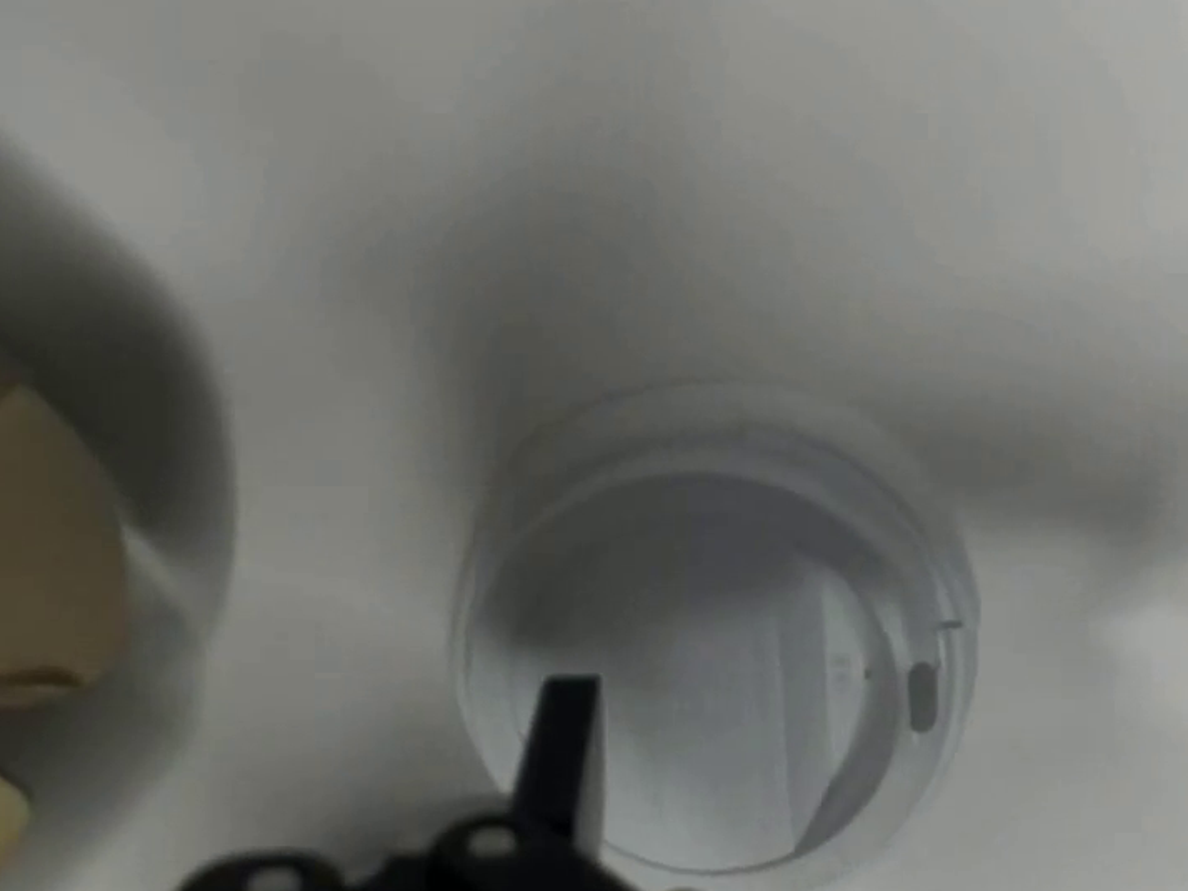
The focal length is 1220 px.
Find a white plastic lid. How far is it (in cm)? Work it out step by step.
Pixel: (713, 560)
Edge pixels: (460, 599), (972, 679)
Size in pixels = sqrt((972 - 460)^2 + (679 - 599)^2) = 518 px
True size ≈ 8.2 cm
Depth = focal length * true size / size in pixels = 1220 * 8.2 / 518 = 19.3 cm
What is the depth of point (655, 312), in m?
0.182
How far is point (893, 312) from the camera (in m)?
0.180
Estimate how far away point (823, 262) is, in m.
0.178
